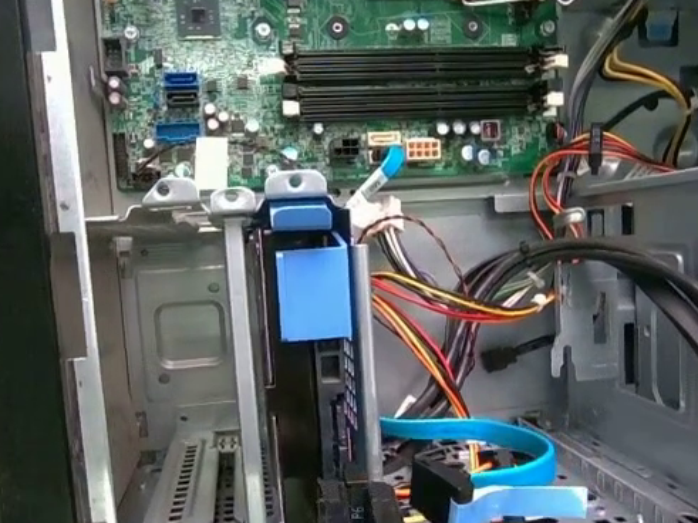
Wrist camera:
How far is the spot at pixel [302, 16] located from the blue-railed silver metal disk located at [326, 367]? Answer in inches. 8.3 in
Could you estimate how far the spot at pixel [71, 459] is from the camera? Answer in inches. 5.4 in
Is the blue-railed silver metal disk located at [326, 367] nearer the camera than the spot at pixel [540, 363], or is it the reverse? the blue-railed silver metal disk located at [326, 367]
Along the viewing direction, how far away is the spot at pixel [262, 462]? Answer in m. 0.164 m
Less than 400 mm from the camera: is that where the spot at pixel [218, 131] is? yes
